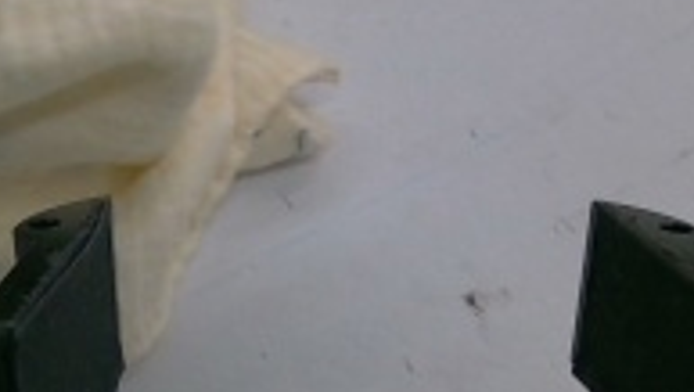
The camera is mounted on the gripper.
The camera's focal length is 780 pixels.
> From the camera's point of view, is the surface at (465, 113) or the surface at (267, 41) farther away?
The surface at (465, 113)
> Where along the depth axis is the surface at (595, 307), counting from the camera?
0.104 m
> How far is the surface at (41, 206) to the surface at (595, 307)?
0.128 m
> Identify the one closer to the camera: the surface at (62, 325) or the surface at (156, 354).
The surface at (62, 325)
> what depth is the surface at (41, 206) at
0.178 m
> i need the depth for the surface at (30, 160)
0.165 m
